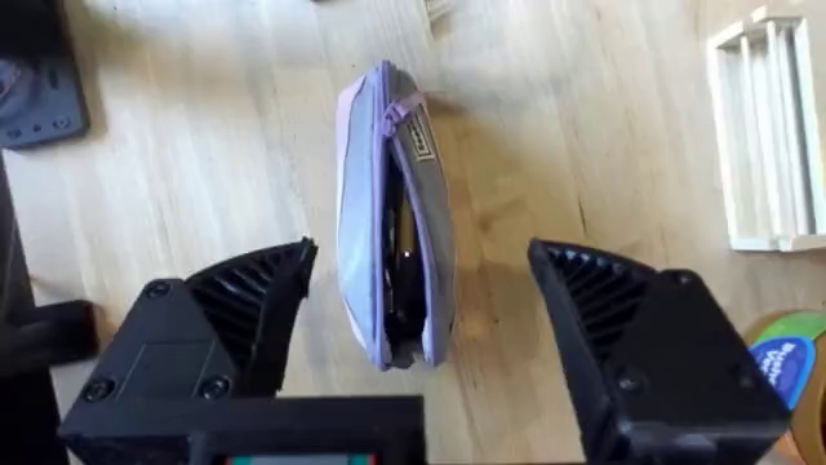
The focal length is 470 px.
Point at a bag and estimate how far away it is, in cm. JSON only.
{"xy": [394, 220], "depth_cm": 30.5}
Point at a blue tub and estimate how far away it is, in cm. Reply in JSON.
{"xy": [787, 363], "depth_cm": 34.4}
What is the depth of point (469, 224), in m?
0.399
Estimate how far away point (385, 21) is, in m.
0.403
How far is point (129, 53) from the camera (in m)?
0.391
